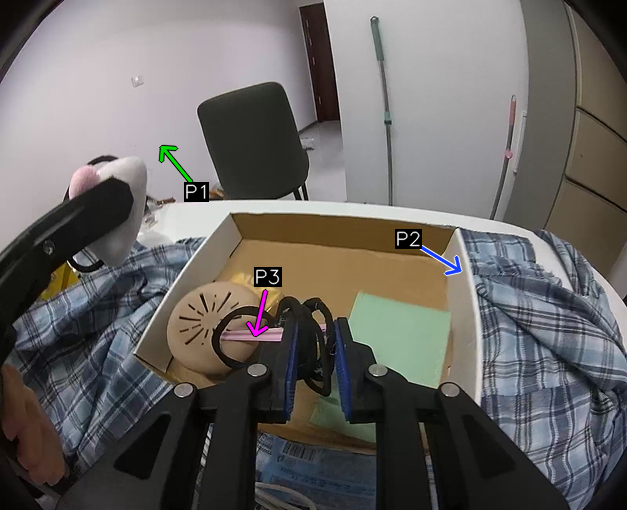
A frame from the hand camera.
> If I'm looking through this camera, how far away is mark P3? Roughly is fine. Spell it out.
five inches
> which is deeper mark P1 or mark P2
mark P1
